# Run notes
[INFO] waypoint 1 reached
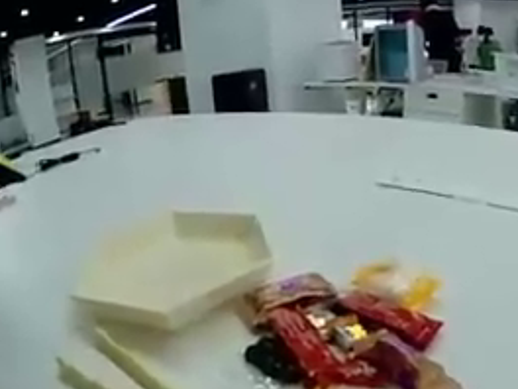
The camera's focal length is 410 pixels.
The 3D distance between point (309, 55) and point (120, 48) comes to 4.4 m.
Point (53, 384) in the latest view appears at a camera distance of 0.3 m.
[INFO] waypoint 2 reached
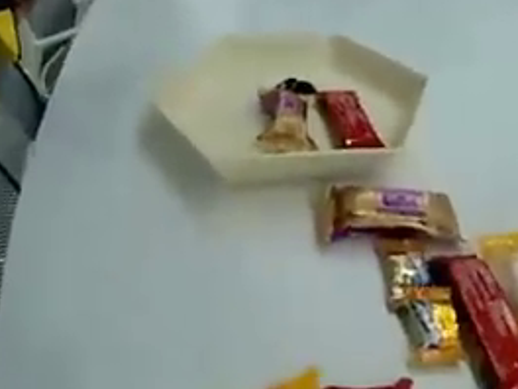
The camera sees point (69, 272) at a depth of 0.2 m.
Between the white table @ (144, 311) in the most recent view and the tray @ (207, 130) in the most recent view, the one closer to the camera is the white table.
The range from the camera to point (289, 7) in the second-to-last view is 3.1 m.
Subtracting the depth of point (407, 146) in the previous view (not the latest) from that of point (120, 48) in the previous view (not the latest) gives 5.6 m.
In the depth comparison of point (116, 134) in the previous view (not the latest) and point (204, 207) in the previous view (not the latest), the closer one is point (204, 207) in the previous view (not the latest).
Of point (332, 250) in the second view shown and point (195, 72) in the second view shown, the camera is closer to point (332, 250) in the second view shown.
